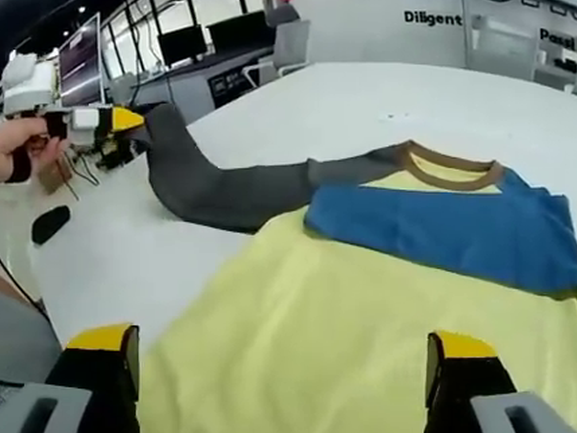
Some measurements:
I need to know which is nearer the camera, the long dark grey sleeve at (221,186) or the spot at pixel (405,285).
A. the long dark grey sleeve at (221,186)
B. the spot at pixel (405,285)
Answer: B
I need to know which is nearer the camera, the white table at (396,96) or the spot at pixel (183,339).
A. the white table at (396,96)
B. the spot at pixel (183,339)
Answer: B
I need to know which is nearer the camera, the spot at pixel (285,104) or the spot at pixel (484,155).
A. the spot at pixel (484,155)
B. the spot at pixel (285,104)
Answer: A
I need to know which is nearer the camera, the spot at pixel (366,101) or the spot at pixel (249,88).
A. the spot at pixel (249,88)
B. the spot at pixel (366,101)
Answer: B
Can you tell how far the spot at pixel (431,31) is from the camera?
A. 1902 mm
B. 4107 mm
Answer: A
